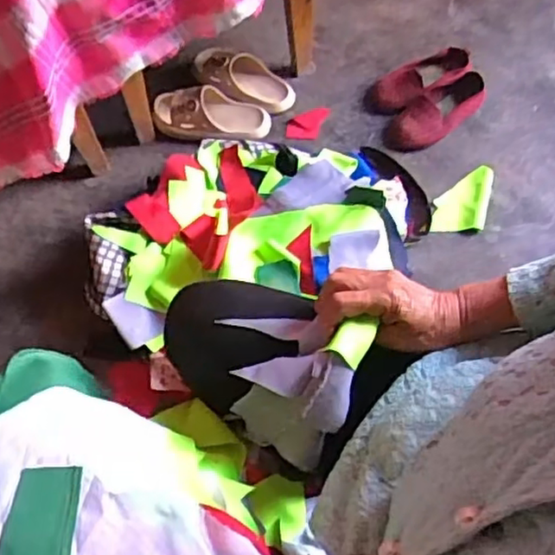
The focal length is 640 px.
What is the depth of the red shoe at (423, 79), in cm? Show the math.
Edges: (365, 109), (466, 50)
Actual size across the view ≈ 23.4 cm
Size in the image = √((466 − 365)² + (109 − 50)²) = 117 px
Depth = focal length × actual size / size in the image = 640 × 23.4 / 117 = 128.0 cm
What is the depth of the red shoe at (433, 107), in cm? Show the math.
Edges: (389, 149), (482, 77)
Actual size across the view ≈ 22.6 cm
Size in the image = √((482 − 389)² + (149 − 77)²) = 118 px
Depth = focal length × actual size / size in the image = 640 × 22.6 / 118 = 122.6 cm
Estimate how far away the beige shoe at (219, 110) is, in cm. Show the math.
Edges: (152, 114), (270, 114)
Actual size across the view ≈ 22.3 cm
Size in the image = 270 − 152 = 118 px
Depth = focal length × actual size / size in the image = 640 × 22.3 / 118 = 120.9 cm
